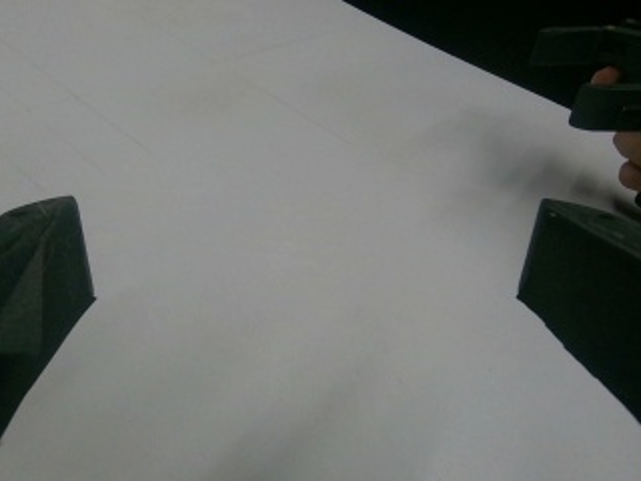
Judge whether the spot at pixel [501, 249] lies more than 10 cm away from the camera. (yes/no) yes
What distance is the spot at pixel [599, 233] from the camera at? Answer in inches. 3.0
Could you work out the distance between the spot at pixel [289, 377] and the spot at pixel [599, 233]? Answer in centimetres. 12.1
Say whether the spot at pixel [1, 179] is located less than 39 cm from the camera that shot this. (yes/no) yes
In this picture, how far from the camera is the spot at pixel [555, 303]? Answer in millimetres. 86
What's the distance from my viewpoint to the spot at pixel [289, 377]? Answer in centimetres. 16.8
